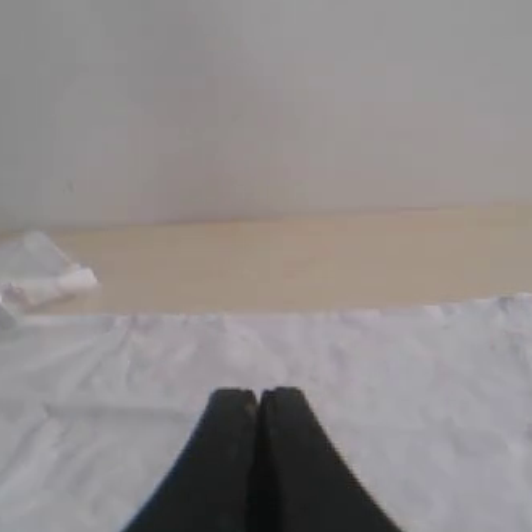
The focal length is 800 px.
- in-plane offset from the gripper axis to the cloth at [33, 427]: Left 13.6 centimeters, down 21.8 centimeters
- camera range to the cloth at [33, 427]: 49.8 centimeters
